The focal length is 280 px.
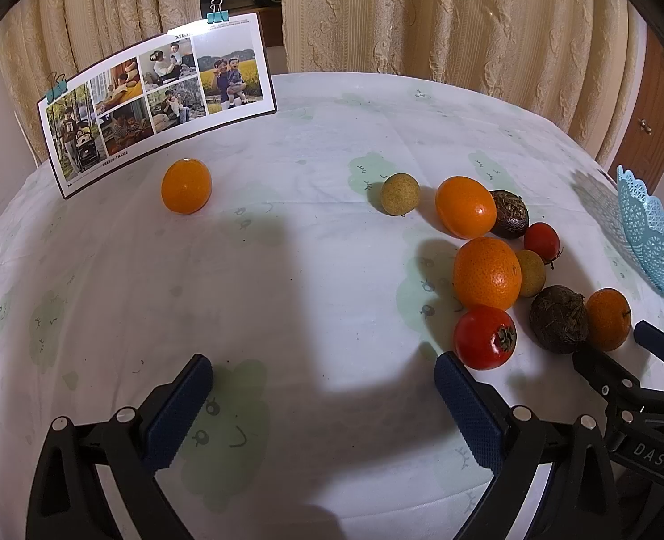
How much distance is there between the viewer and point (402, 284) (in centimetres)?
14.0

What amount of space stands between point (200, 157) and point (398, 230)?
19.7 cm

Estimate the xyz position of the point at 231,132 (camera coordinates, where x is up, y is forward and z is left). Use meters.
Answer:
(0.151, 0.260, 0.109)

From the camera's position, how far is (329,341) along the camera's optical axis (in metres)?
0.12

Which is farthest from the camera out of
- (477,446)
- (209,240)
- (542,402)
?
(209,240)

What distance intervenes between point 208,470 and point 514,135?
469 mm

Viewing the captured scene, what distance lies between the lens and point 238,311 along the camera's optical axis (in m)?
0.13

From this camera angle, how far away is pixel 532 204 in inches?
7.59

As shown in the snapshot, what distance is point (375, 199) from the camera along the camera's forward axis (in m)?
0.18

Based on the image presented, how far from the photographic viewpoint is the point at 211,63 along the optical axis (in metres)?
0.23

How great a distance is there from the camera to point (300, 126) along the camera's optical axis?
0.849 feet

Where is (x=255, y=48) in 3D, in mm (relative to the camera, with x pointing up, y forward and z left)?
(262, 238, 87)

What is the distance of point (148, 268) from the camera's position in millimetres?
144

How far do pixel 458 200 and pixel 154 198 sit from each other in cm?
22.7

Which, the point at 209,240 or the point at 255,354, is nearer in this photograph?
the point at 255,354

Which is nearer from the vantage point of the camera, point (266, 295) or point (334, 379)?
point (334, 379)

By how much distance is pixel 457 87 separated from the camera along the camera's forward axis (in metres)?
0.36

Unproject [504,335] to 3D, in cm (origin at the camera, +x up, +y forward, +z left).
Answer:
(-2.6, 9.3, -7.0)

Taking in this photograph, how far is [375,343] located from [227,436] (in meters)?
0.08

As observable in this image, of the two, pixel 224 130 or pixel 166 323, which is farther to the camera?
pixel 224 130

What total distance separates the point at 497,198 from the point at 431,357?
4.81 inches

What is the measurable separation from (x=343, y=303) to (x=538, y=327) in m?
0.11

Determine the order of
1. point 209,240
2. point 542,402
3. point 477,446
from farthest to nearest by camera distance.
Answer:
point 209,240
point 542,402
point 477,446
